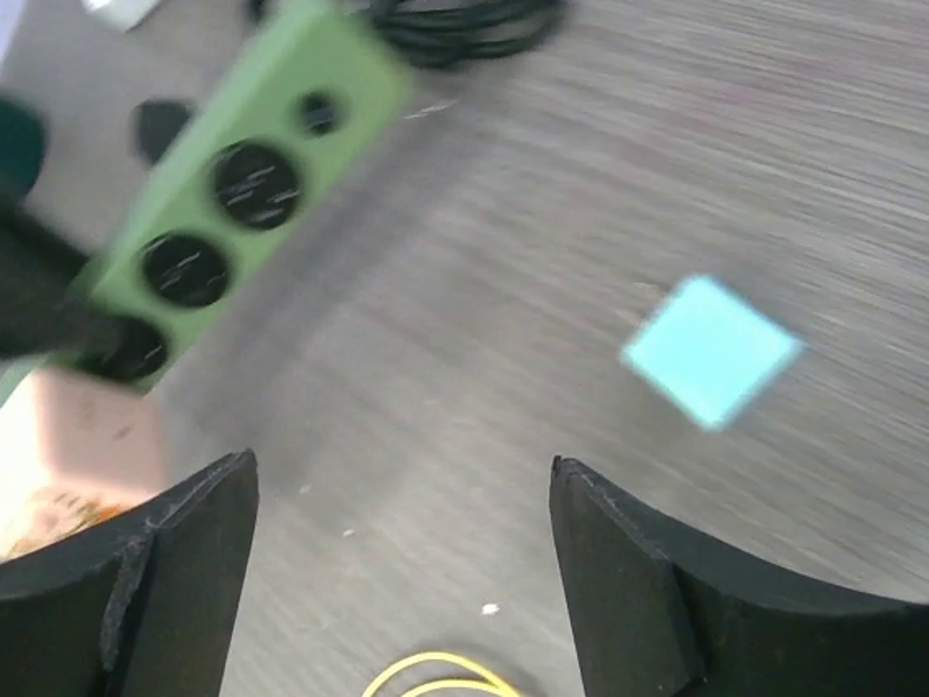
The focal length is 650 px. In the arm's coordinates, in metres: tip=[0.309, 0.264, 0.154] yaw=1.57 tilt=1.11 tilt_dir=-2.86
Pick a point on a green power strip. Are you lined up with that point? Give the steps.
Green power strip: pixel (316, 89)
Going straight down, the gripper lands at: (565, 484)
Gap right in the picture ≈ -0.054 m
Gap up in the picture ≈ 0.134 m
Picture right, in the arm's axes = (cos(yaw), sin(yaw)) = (cos(1.57), sin(1.57)) = (0.001, 1.000)
Picture up, in the arm's axes = (-sin(yaw), cos(yaw)) = (-1.000, 0.001)
Move = gap right × picture right + gap up × picture up = -0.054 × (0.001, 1.000) + 0.134 × (-1.000, 0.001) = (-0.134, -0.054) m
Target = tip + move = (0.309, 0.264) + (-0.134, -0.054) = (0.175, 0.210) m
Distance to move = √((-0.134)² + (-0.054)²) = 0.144 m
Lined up (within 0.02 m)? 0.144 ≥ 0.02, so no
